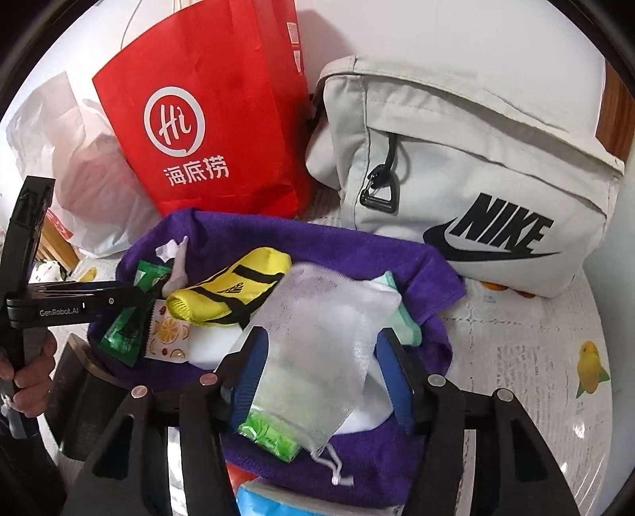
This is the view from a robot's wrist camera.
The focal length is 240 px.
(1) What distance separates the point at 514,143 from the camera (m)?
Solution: 0.125 meters
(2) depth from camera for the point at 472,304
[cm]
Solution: 20.1 centimeters
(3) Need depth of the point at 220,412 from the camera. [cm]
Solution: 6.2 centimeters
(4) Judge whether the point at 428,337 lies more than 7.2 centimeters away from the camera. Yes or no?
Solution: Yes
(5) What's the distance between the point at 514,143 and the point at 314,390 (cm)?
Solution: 22.6 centimeters
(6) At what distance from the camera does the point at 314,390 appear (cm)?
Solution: 13.0 centimeters
